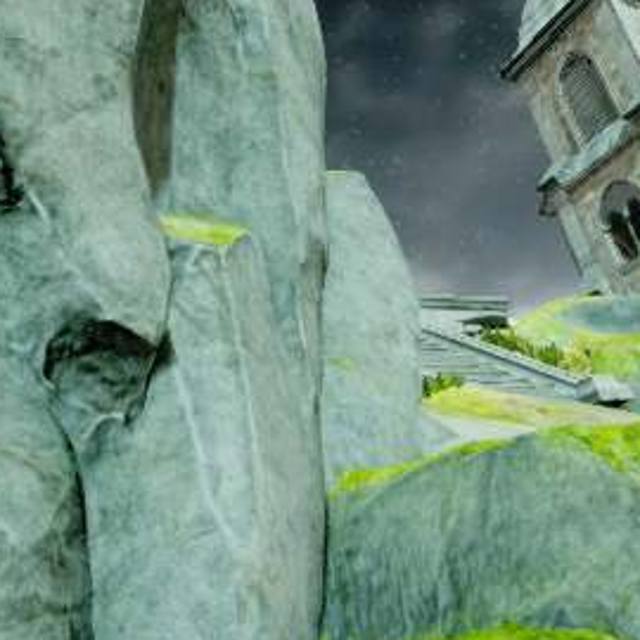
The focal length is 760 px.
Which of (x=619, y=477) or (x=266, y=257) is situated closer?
(x=619, y=477)

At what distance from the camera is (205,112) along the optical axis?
4.28 m

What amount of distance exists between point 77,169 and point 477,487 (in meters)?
2.07

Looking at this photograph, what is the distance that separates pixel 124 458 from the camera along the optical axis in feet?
9.26

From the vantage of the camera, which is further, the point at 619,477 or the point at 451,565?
the point at 451,565

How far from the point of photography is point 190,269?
324 cm

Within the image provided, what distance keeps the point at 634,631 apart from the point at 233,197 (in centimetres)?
284

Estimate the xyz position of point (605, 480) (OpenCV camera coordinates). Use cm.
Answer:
(108, 60, 286)

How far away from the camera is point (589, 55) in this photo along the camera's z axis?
93.7 feet

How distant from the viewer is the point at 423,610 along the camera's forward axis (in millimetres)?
3194

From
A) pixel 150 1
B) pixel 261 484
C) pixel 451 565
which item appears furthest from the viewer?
pixel 150 1

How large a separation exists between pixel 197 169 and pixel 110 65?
1126 mm

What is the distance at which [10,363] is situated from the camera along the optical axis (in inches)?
101

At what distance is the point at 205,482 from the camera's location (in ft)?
9.27

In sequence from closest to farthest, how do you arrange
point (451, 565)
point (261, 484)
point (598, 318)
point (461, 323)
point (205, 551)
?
1. point (205, 551)
2. point (261, 484)
3. point (451, 565)
4. point (598, 318)
5. point (461, 323)

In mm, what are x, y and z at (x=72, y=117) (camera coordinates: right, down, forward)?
(-921, -757, 2833)

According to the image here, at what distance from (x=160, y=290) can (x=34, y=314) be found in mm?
475

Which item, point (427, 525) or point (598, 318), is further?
point (598, 318)

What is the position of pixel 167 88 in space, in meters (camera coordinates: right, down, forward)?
(-0.82, -1.25, 4.09)

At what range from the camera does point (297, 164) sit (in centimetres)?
443

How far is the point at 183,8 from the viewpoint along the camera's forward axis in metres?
4.17

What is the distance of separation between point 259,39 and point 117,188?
6.96ft

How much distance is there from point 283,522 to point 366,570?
63 cm
